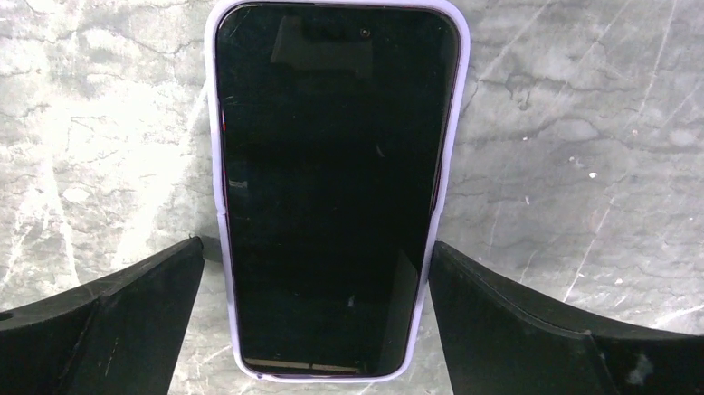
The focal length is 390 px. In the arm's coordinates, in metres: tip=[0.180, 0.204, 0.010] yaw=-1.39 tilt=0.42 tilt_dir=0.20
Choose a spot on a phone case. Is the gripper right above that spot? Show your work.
Phone case: at (228, 3)
Spot straight below the gripper: (312, 247)
Offset right in the picture ≈ -0.023 m
Offset up in the picture ≈ 0.084 m
Picture right, in the arm's axes = (cos(yaw), sin(yaw)) = (cos(-1.39), sin(-1.39)) = (0.180, -0.984)
Picture up, in the arm's axes = (-sin(yaw), cos(yaw)) = (0.984, 0.180)
Move = offset right × picture right + offset up × picture up = -0.023 × (0.180, -0.984) + 0.084 × (0.984, 0.180) = (0.079, 0.038) m
Goal = tip + move = (0.180, 0.204) + (0.079, 0.038) = (0.259, 0.242) m
Distance to move = √(0.079² + 0.038²) = 0.088 m
Lined up (within 0.02 m)? 0.088 ≥ 0.02, so no
